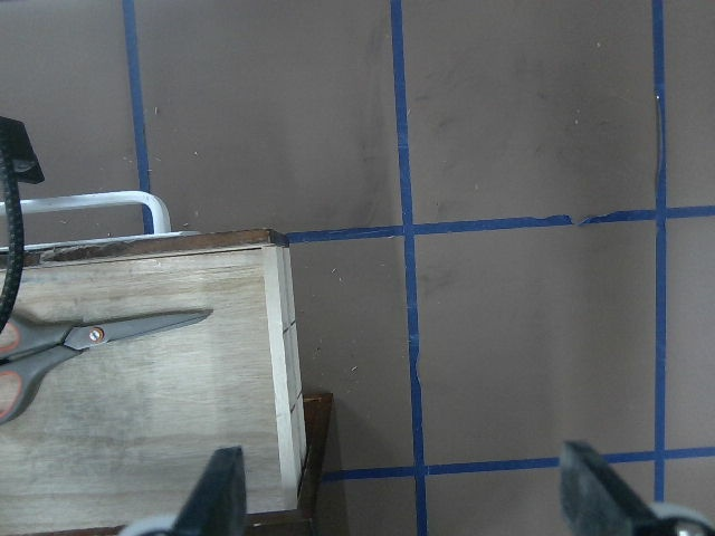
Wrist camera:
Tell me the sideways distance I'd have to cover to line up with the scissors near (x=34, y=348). left: 0.246 meters
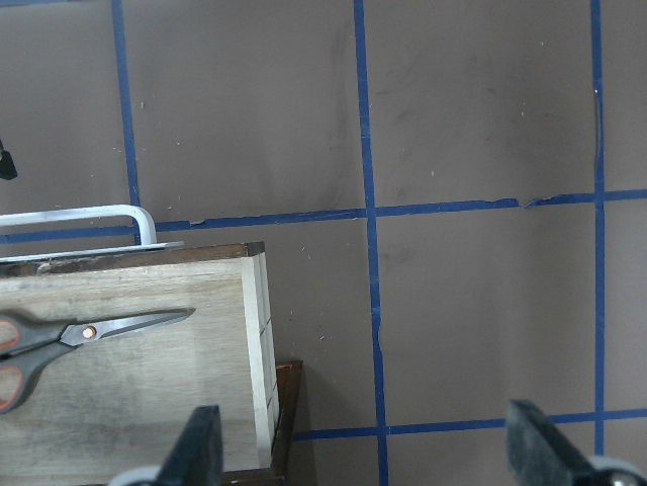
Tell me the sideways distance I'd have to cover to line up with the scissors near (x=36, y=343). left: 0.241 meters
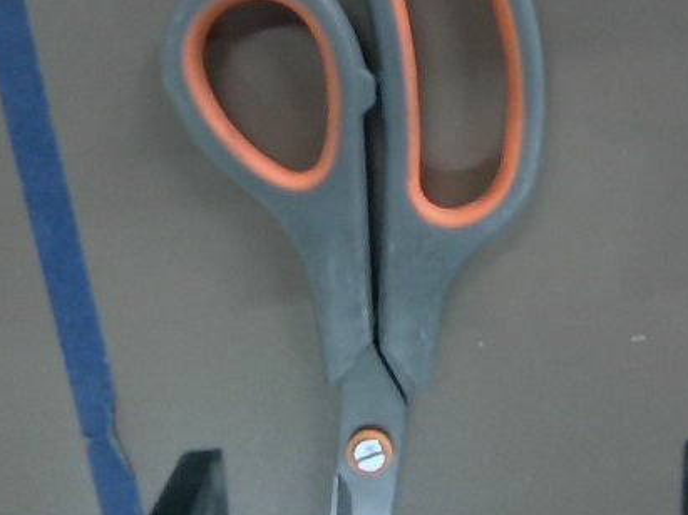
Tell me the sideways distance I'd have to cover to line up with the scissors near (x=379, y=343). left: 0.015 meters
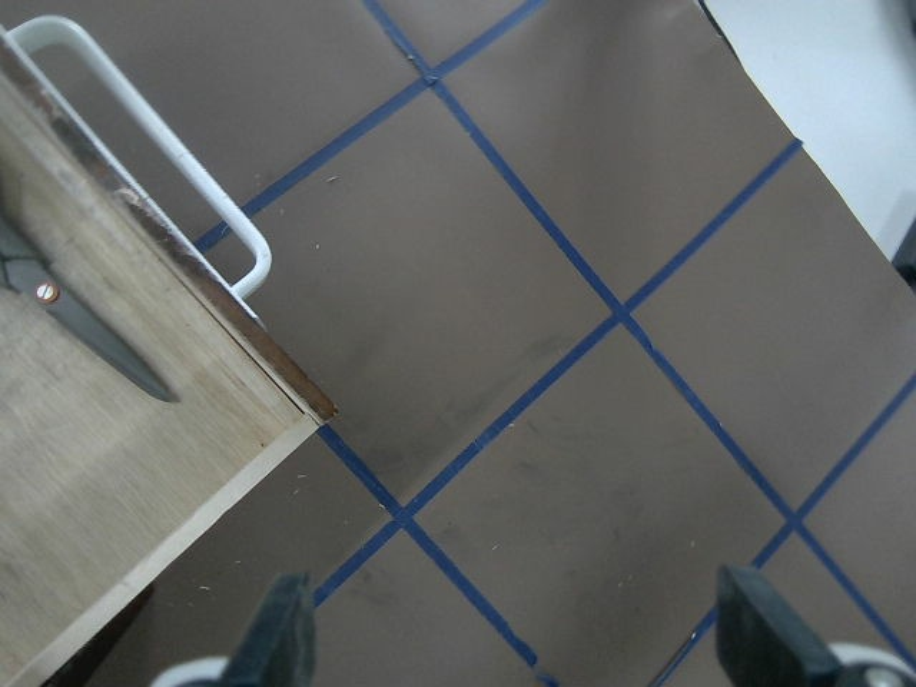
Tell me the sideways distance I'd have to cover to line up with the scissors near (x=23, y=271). left: 0.232 meters
